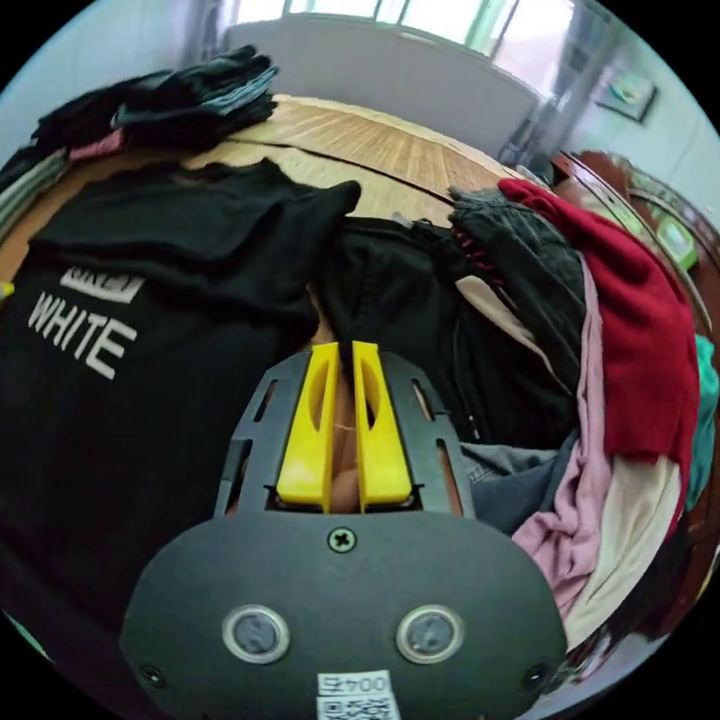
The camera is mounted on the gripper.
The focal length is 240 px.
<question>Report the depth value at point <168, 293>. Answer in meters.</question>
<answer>0.210 meters.</answer>
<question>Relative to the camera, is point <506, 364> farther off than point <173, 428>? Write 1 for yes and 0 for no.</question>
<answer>1</answer>
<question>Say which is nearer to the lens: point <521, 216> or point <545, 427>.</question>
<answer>Point <545, 427>.</answer>
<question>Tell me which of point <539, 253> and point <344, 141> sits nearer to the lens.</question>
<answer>Point <539, 253>.</answer>
